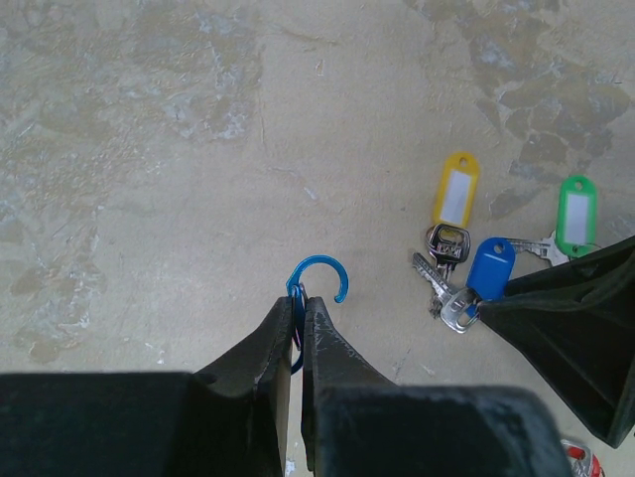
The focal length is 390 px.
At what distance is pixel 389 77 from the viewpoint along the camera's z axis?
22.4 centimetres

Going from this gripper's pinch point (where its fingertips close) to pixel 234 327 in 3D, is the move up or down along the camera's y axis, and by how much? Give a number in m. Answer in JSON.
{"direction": "down", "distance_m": 0.022}

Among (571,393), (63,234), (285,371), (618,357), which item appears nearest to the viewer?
(285,371)

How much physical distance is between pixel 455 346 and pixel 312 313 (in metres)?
0.133

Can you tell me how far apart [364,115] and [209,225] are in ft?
0.353

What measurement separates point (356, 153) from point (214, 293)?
0.366 feet

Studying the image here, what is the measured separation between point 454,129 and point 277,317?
0.550 ft

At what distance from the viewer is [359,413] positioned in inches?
1.20

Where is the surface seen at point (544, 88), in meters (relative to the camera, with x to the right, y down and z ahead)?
(0.134, -0.092, 0.231)

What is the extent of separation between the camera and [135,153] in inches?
8.34

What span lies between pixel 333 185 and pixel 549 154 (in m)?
0.132

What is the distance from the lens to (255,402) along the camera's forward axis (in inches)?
1.95

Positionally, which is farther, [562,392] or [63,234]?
[63,234]

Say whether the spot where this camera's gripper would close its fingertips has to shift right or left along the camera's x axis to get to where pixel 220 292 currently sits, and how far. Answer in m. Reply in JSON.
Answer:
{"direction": "left", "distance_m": 0.048}

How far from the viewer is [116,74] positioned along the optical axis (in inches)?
8.39

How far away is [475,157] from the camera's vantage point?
8.90 inches

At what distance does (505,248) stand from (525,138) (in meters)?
0.068

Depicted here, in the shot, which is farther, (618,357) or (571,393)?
(571,393)

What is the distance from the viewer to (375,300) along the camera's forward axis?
21.8cm

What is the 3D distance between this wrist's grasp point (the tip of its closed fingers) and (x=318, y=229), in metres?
0.076

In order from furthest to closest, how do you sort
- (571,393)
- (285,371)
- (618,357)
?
(571,393)
(618,357)
(285,371)

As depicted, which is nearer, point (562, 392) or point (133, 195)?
point (562, 392)

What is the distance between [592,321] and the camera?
14.7 cm

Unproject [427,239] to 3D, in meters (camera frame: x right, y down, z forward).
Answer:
(0.059, -0.001, 0.219)

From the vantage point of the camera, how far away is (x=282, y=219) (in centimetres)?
21.6

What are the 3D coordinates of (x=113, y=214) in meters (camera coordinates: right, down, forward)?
(-0.114, -0.015, 0.209)

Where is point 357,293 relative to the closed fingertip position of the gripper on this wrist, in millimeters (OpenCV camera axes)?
(28, 4, 69)
